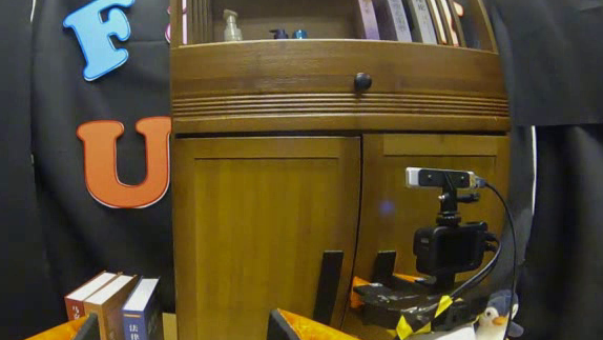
* **line length the spot at <299, 307> to the wooden shoe cabinet at <256, 102>:** 0.351 m
* **deeper of the drawer knob at <362, 83> and the bottle at <232, 25>:** the bottle
* **nearer item, the wooden shoe cabinet at <256, 102> vs the spot at <29, 78>:** the wooden shoe cabinet at <256, 102>
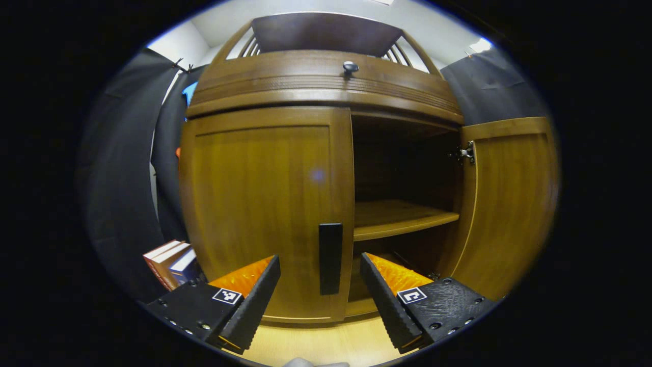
* **line length the spot at <235, 287> to the spot at <398, 288>:** 0.108 m
* **deeper of the shelf at <402, 219> and the round knob at <350, 66>:** the shelf
* **nearer item, the spot at <398, 288> vs the spot at <309, 188>:** the spot at <398, 288>
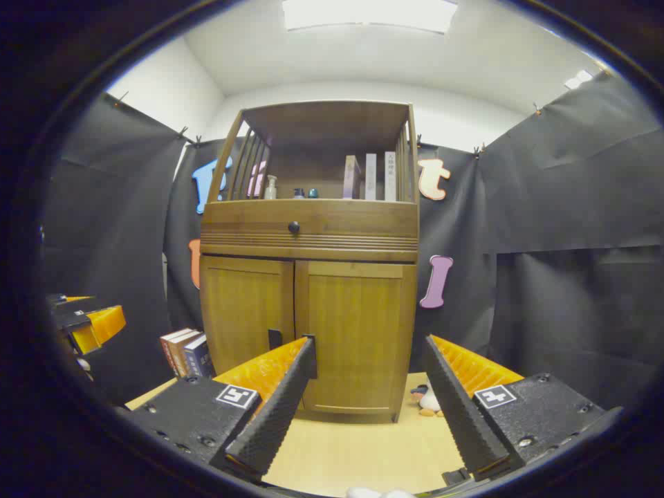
* **line length the spot at <537, 219> to the spot at <424, 148>:** 0.831 m
* **deeper of the spot at <537, 219> and the spot at <456, 133>:** the spot at <456, 133>
* **nearer item, the spot at <351, 364> vs the spot at <499, 106>:** the spot at <351, 364>
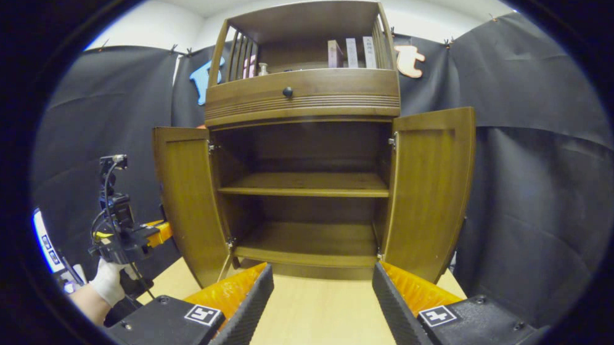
* **line length the shoe cabinet at <302, 149> to the pale wooden desk at <322, 327>:** 0.714 m
* **deeper of the pale wooden desk at <322, 327> and the shoe cabinet at <302, 149>:** the shoe cabinet
* **nearer item, the spot at <379, 185> vs the spot at <366, 239>:** the spot at <379, 185>
